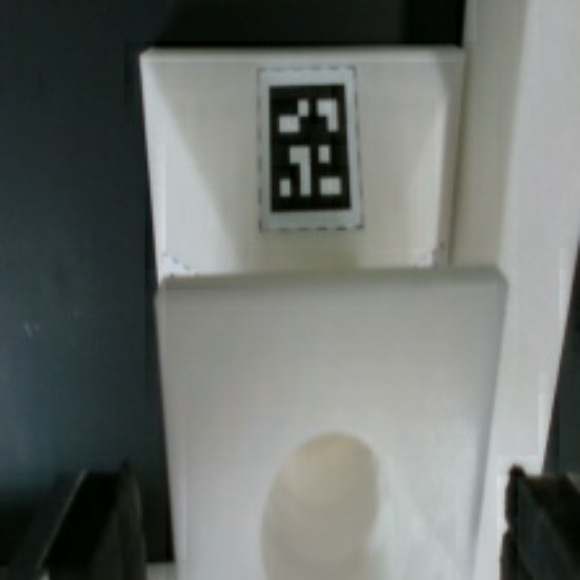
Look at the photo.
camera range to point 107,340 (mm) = 132
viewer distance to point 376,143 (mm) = 110
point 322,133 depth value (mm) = 108
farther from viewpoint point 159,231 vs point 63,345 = point 63,345
